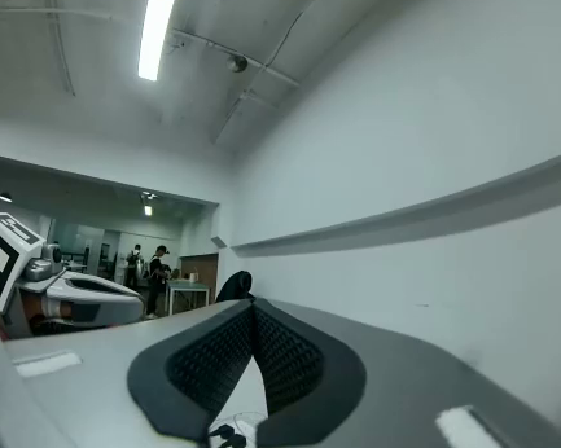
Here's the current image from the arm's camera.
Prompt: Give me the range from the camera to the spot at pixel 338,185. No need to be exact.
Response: The camera is 130 centimeters from the spot at pixel 338,185.

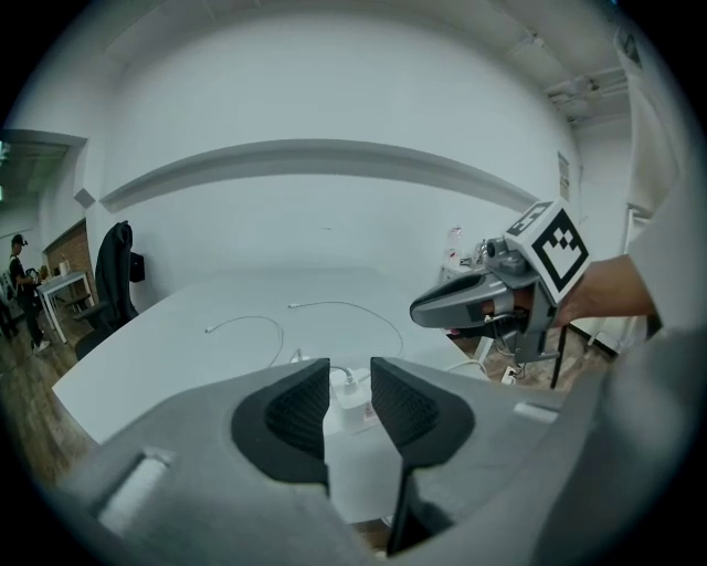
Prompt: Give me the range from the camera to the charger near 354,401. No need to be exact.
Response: The camera is 15 centimeters from the charger near 354,401.

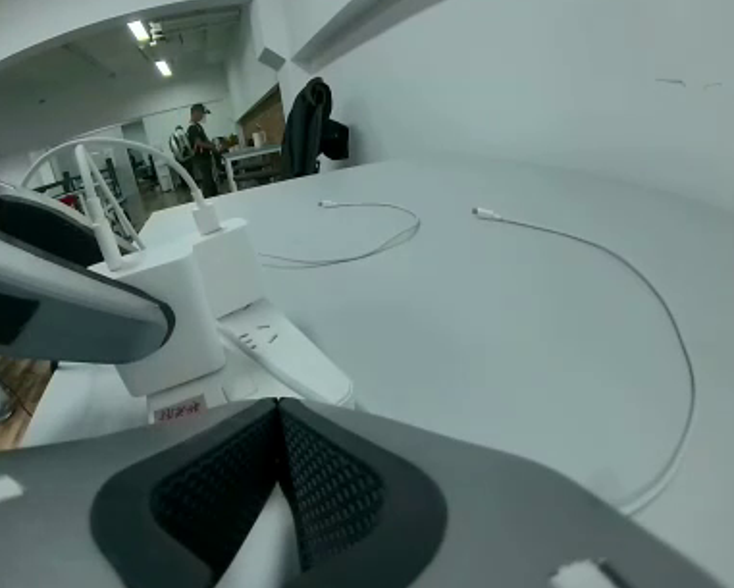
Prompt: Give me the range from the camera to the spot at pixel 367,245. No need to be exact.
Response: The camera is 33 centimeters from the spot at pixel 367,245.

